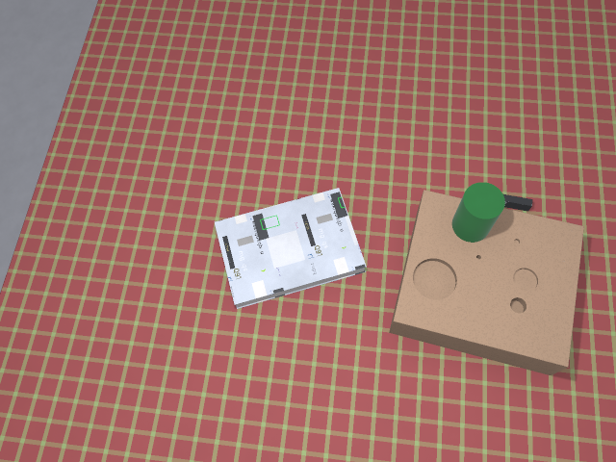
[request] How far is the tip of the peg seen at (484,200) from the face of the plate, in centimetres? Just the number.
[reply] 7
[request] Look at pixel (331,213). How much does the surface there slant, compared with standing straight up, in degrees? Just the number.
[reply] 90
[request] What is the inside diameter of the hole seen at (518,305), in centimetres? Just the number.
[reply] 2
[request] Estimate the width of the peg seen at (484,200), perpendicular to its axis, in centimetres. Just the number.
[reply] 5
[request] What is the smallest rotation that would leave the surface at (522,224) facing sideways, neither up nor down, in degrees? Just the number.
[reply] 90
